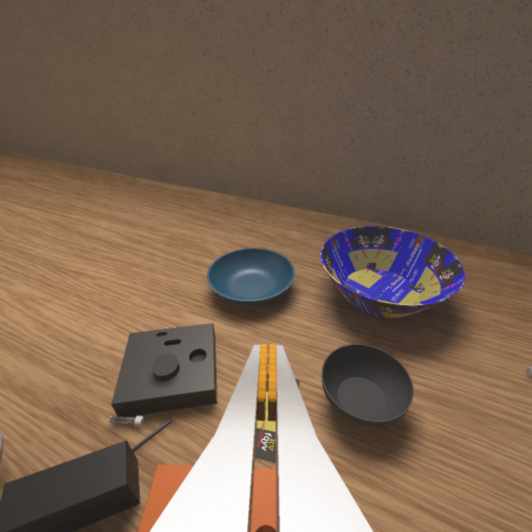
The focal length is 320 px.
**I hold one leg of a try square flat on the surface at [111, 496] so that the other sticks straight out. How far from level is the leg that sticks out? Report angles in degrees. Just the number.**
1

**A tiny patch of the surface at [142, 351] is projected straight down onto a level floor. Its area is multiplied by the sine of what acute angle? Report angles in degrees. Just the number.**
90

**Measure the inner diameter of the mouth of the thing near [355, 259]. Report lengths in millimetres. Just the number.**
174

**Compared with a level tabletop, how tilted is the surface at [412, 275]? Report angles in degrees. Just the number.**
52

